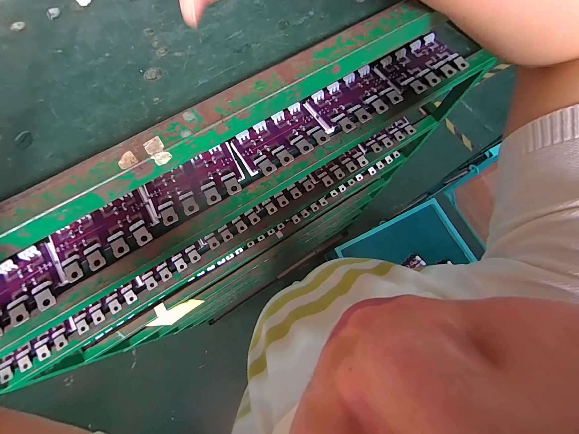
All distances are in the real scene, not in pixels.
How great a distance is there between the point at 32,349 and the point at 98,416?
1.530 metres

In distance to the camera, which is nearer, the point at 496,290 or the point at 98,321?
the point at 496,290

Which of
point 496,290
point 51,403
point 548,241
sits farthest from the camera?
point 51,403

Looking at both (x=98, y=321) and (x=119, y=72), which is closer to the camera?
(x=119, y=72)

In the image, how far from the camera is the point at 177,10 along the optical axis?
199 mm

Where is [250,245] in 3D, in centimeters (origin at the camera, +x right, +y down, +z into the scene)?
(-8.3, 6.1, 55.1)

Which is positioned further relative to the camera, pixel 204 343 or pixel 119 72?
pixel 204 343

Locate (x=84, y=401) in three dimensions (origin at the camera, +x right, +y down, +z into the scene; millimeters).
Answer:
(-1093, 985, 1371)

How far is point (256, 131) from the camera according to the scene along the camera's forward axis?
314 mm

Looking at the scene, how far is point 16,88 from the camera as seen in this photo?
178mm

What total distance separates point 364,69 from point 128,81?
0.282m

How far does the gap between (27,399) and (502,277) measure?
72.13 inches

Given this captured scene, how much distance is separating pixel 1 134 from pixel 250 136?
0.208m

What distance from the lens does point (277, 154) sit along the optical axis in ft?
0.963

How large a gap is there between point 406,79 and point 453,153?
163.4cm

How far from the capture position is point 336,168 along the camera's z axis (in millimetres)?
448

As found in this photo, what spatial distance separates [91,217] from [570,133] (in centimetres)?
43.6

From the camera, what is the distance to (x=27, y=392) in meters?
1.167

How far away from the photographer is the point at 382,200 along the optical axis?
1543 millimetres

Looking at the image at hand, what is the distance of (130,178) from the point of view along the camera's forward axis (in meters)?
0.155

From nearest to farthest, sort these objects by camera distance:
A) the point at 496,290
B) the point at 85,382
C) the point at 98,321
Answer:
the point at 496,290
the point at 98,321
the point at 85,382

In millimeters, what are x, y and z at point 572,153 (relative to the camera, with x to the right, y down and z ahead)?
(201, -45, 182)

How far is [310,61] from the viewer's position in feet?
0.565
